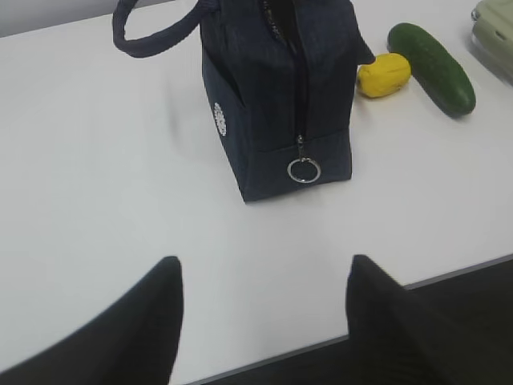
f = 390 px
Question: Tell me the name of whichever is farther from the gripper's fingertips, the bag at pixel [282, 59] or the small white round logo at pixel [218, 111].
Answer: the small white round logo

Question: Which way along the left-right axis of the frame is the handle strap at pixel [145, 47] from the hand?
Answer: left

Question: Hey, if I want the gripper to keep clear of the handle strap at pixel [145, 47], should it head down or up in the picture?
Answer: down

